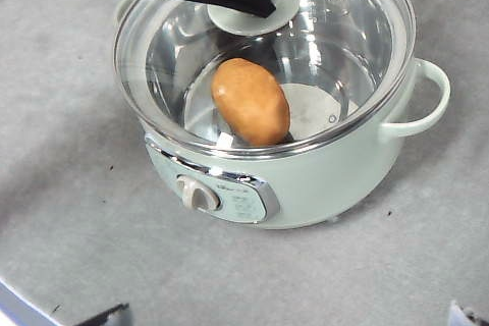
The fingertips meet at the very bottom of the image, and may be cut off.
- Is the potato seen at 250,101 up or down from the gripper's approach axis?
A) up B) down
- A)
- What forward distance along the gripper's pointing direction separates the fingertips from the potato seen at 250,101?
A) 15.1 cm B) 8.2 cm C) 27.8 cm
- C)
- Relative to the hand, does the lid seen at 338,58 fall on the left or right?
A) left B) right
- B)
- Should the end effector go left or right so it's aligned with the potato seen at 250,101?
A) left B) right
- A)
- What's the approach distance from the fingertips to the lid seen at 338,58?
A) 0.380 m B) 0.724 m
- A)
